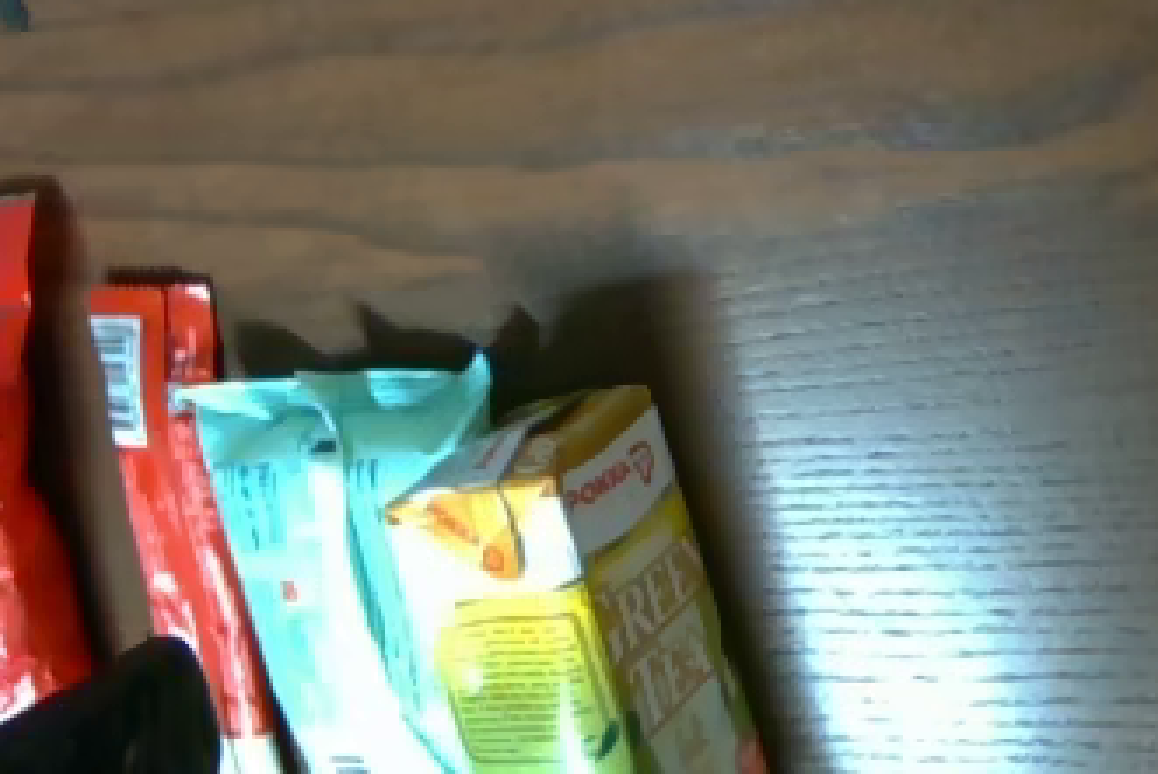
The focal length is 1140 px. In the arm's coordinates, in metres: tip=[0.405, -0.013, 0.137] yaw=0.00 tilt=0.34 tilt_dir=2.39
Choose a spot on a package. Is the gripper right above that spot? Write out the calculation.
Package: pixel (603, 712)
Going straight down, the gripper lands at: (936, 334)
Offset right in the image ~ -0.054 m
Offset up in the image ~ -0.065 m
Image right, in the arm's axes = (cos(yaw), sin(yaw)) = (cos(0.00), sin(0.00)) = (1.000, 0.000)
Image up, in the arm's axes = (-sin(yaw), cos(yaw)) = (0.000, 1.000)
Move = offset right * image right + offset up * image up = -0.054 * (1.000, 0.000) + (-0.065) * (0.000, 1.000) = (-0.054, -0.065) m
Target = tip + move = (0.405, -0.013) + (-0.054, -0.065) = (0.351, -0.078) m
Distance to move = sqrt((-0.054)**2 + (-0.065)**2) = 0.085 m
Lined up (within 0.02 m)? 0.085 >= 0.02, so no
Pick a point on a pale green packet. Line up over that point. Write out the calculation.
Pale green packet: pixel (323, 443)
Going straight down, the gripper lands at: (936, 334)
Offset right in the image ~ -0.132 m
Offset up in the image ~ -0.029 m
Image right, in the arm's axes = (cos(yaw), sin(yaw)) = (cos(0.00), sin(0.00)) = (1.000, 0.000)
Image up, in the arm's axes = (-sin(yaw), cos(yaw)) = (0.000, 1.000)
Move = offset right * image right + offset up * image up = -0.132 * (1.000, 0.000) + (-0.029) * (0.000, 1.000) = (-0.132, -0.029) m
Target = tip + move = (0.405, -0.013) + (-0.132, -0.029) = (0.273, -0.042) m
Distance to move = sqrt((-0.132)**2 + (-0.029)**2) = 0.135 m
Lined up to begin with (within 0.02 m)? 0.135 >= 0.02, so no
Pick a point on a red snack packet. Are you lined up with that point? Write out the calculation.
Red snack packet: pixel (152, 323)
Going straight down, the gripper lands at: (936, 334)
Offset right in the image ~ -0.192 m
Offset up in the image ~ -0.009 m
Image right, in the arm's axes = (cos(yaw), sin(yaw)) = (cos(0.00), sin(0.00)) = (1.000, 0.000)
Image up, in the arm's axes = (-sin(yaw), cos(yaw)) = (0.000, 1.000)
Move = offset right * image right + offset up * image up = -0.192 * (1.000, 0.000) + (-0.009) * (0.000, 1.000) = (-0.192, -0.009) m
Target = tip + move = (0.405, -0.013) + (-0.192, -0.009) = (0.213, -0.022) m
Distance to move = sqrt((-0.192)**2 + (-0.009)**2) = 0.192 m
Lined up (within 0.02 m)? 0.192 >= 0.02, so no
